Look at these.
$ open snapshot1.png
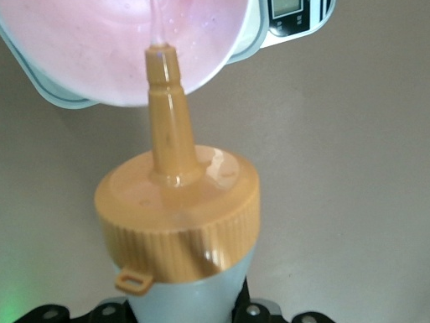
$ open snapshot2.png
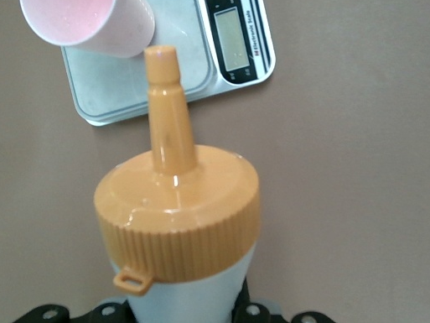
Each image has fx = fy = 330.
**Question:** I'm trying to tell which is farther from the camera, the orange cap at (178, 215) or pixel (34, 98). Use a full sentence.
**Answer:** Out of the orange cap at (178, 215) and pixel (34, 98), the one further from the camera is pixel (34, 98).

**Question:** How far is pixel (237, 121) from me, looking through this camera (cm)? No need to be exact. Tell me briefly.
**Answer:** The distance from the camera to pixel (237, 121) is 32 centimeters.

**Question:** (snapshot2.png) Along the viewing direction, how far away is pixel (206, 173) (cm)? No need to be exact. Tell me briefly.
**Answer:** Measured from the camera, pixel (206, 173) is 9 centimeters away.

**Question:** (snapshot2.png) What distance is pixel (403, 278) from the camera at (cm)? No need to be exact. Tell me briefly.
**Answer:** From the lens, pixel (403, 278) is about 30 centimeters away.

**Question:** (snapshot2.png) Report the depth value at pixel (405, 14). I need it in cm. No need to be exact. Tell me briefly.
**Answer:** Pixel (405, 14) has a depth from the camera of 28 centimeters.

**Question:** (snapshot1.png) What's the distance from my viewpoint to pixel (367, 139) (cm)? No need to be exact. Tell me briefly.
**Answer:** In camera coordinates, pixel (367, 139) has a depth of 34 centimeters.

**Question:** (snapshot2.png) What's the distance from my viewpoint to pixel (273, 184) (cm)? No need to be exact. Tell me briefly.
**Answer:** Pixel (273, 184) has a depth from the camera of 32 centimeters.

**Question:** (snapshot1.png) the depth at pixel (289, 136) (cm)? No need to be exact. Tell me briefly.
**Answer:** The camera is separated from pixel (289, 136) by 31 centimeters.

